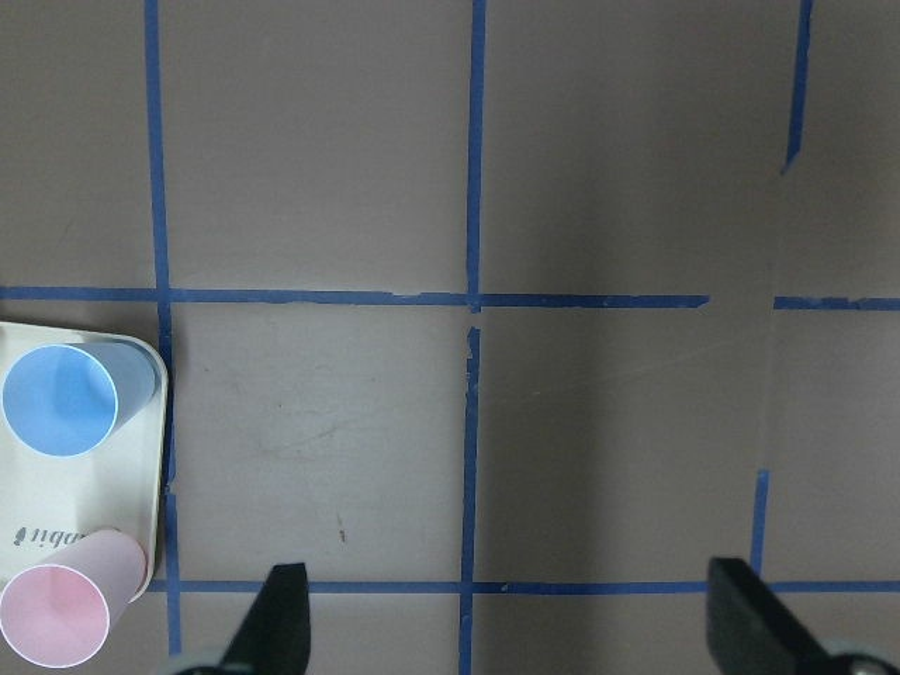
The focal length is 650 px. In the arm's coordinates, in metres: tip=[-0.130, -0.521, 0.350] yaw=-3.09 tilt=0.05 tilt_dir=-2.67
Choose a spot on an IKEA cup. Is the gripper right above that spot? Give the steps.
IKEA cup: pixel (71, 394)
Spot straight below the gripper: (452, 371)
Gap right in the image ≈ -0.284 m
Gap up in the image ≈ -0.006 m
Image right, in the arm's axes = (cos(yaw), sin(yaw)) = (cos(-3.09), sin(-3.09)) = (-0.999, -0.052)
Image up, in the arm's axes = (-sin(yaw), cos(yaw)) = (0.052, -0.999)
Move = gap right × image right + gap up × image up = -0.284 × (-0.999, -0.052) + (-0.006) × (0.052, -0.999) = (0.283, 0.021) m
Target = tip + move = (-0.130, -0.521) + (0.283, 0.021) = (0.153, -0.500) m
Distance to move = √(0.283² + 0.021²) = 0.284 m
Lined up (within 0.02 m)? 0.284 ≥ 0.02, so no
